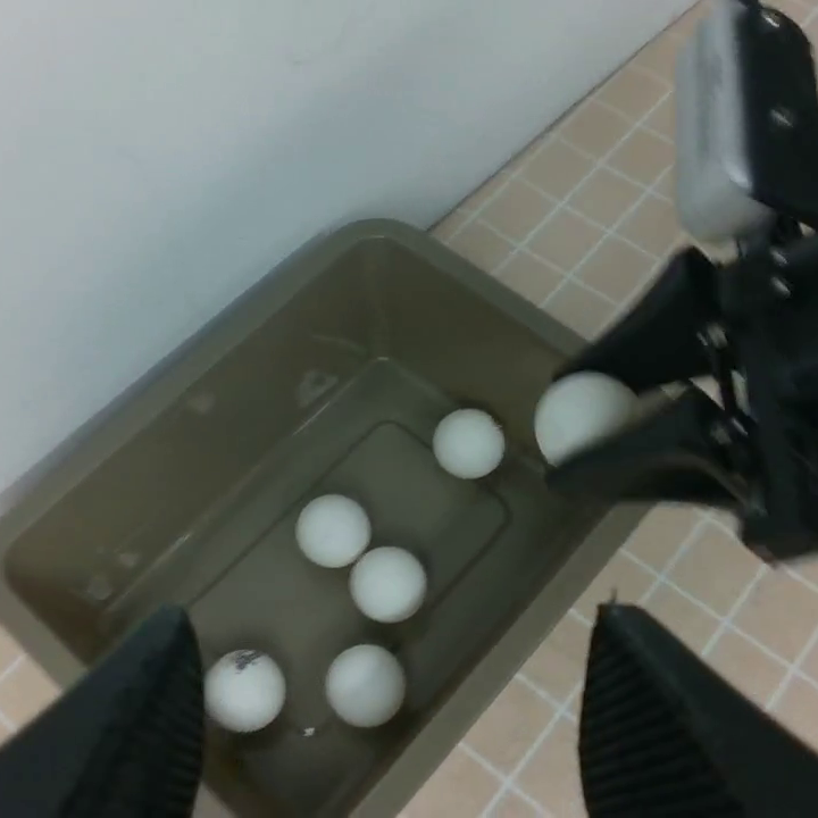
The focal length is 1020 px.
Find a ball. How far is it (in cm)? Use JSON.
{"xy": [469, 444], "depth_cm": 56.3}
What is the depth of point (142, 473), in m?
0.52
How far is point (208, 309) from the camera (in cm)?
54.9
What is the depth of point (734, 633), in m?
0.55
